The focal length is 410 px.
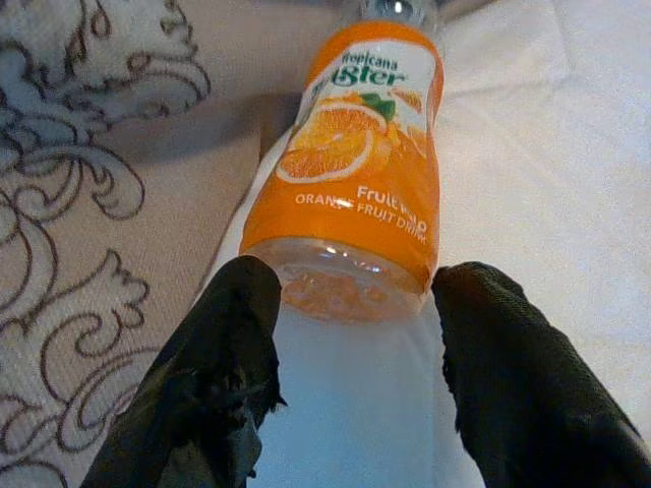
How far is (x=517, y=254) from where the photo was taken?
160mm

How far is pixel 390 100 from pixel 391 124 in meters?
0.011

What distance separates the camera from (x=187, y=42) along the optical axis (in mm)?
140

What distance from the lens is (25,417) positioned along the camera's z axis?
117mm

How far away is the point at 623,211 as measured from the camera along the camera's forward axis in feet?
0.544

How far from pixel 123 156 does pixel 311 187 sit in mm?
73

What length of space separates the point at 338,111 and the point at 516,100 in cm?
10.6

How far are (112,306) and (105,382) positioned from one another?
24 mm

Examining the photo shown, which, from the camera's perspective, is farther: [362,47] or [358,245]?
[362,47]

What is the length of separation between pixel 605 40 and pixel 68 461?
0.279 metres

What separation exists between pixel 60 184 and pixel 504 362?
0.134 meters

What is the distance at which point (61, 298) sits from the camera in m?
0.128

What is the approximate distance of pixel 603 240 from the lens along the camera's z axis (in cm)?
16.1

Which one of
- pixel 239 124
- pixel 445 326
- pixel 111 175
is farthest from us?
pixel 239 124

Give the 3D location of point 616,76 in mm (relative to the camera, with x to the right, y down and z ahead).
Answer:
(138, -78, 192)

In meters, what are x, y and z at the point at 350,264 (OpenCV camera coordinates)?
(0.008, 0.006, 0.107)

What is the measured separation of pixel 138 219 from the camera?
0.495ft

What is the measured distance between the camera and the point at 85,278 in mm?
135

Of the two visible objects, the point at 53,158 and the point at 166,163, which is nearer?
the point at 53,158

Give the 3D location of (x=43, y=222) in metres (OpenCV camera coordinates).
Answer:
(-0.085, -0.007, 0.129)

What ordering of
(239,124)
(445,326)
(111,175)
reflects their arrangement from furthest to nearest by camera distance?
(239,124) → (111,175) → (445,326)

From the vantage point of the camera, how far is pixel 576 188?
17.1 cm

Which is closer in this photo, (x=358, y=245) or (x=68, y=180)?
(x=358, y=245)
